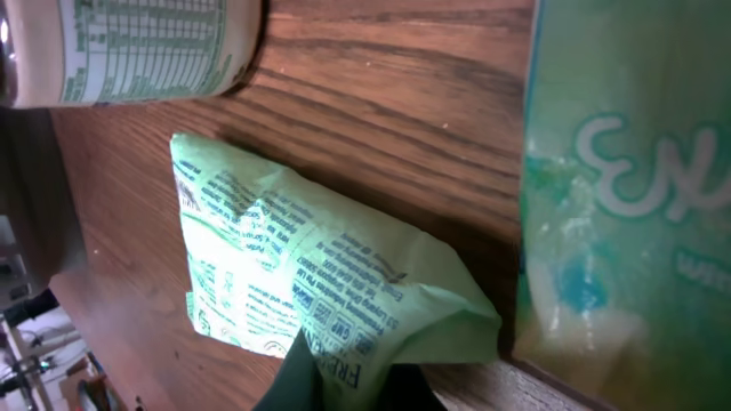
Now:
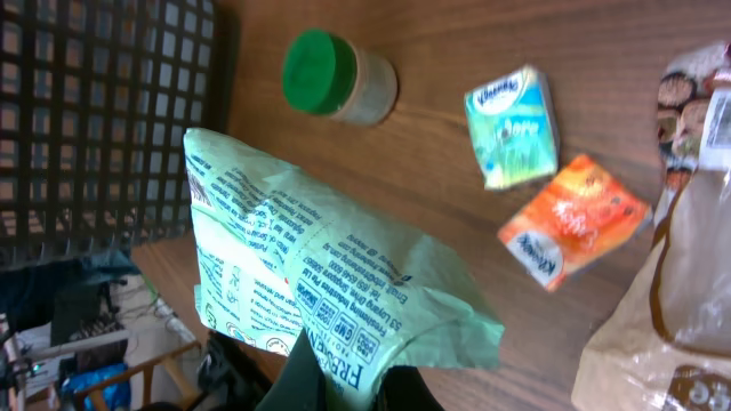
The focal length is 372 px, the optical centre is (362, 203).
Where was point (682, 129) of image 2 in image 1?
out of view
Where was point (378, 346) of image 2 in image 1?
moved
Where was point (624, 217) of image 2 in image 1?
out of view
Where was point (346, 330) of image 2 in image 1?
moved
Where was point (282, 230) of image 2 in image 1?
moved
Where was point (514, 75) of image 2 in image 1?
out of view
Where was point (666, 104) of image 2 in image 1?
out of view
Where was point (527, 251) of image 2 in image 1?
out of view
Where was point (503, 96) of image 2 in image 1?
out of view
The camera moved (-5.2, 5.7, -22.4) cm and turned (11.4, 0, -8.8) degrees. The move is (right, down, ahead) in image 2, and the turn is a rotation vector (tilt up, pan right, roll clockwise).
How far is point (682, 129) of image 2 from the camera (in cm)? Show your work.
Match in image 1: out of view, so can't triangulate
Estimated depth ≈ 19.4 cm
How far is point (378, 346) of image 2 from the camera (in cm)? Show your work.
Match in image 1: it moved, so can't triangulate
Estimated depth ≈ 6.7 cm
